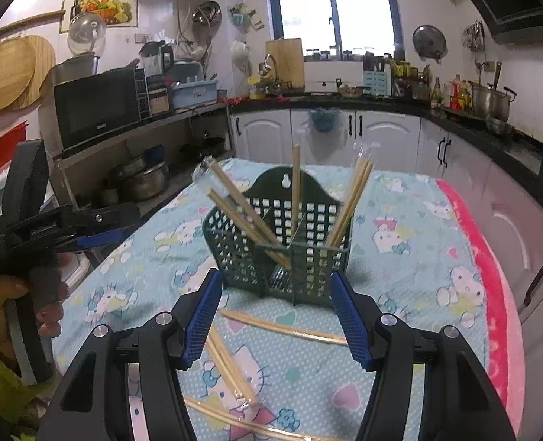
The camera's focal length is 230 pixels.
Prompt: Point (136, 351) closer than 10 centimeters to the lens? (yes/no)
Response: yes

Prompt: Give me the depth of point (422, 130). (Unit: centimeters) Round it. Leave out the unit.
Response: 106

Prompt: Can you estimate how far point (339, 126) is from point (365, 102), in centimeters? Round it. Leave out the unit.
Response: 23

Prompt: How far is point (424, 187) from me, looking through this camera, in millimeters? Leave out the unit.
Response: 533

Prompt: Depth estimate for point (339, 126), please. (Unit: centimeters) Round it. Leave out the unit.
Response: 127

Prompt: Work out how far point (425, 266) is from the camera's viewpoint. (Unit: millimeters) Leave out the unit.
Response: 308

